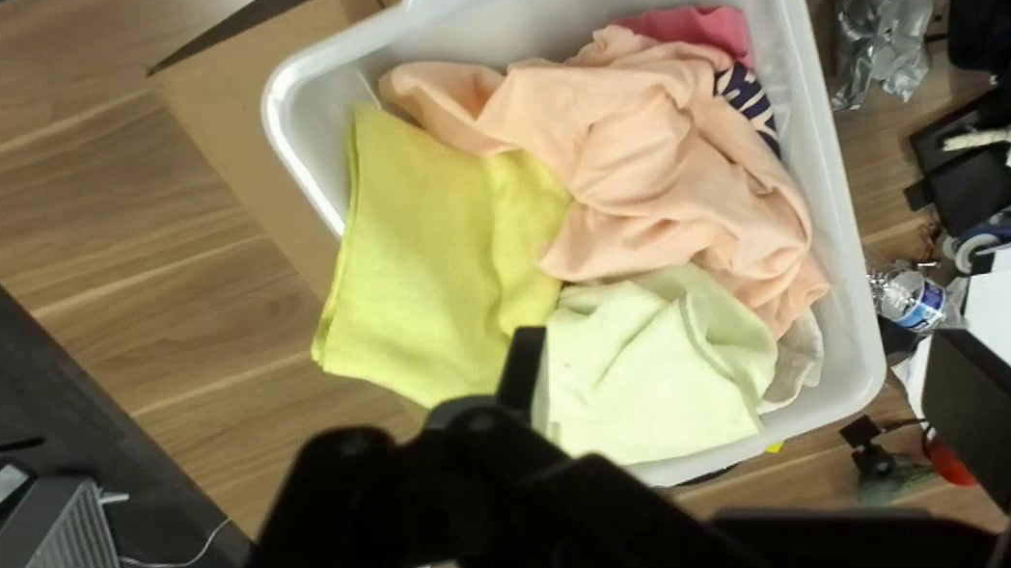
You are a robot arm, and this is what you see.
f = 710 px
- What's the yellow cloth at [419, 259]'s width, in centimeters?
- It measures about 13.2 cm.
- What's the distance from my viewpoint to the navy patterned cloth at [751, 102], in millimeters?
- It's about 420 mm away.
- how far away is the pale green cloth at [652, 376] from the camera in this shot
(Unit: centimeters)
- Somewhere near 42.5 cm.
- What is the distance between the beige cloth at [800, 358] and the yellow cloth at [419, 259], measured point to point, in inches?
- Estimated: 11.2 in.
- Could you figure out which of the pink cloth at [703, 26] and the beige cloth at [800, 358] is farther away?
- The beige cloth, it's more distant.
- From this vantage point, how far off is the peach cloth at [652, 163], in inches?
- Maybe 16.0 in.
